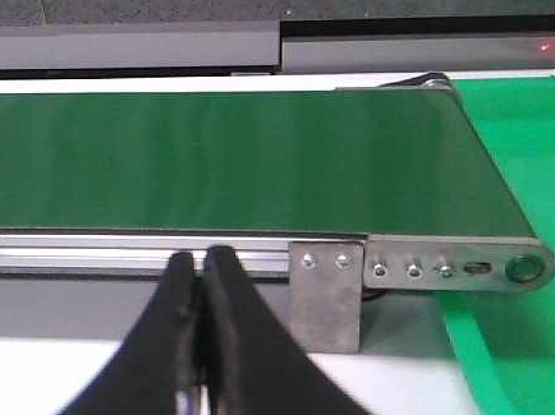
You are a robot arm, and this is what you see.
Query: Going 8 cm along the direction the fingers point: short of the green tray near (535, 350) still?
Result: yes
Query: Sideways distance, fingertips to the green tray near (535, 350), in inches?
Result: right: 6.2
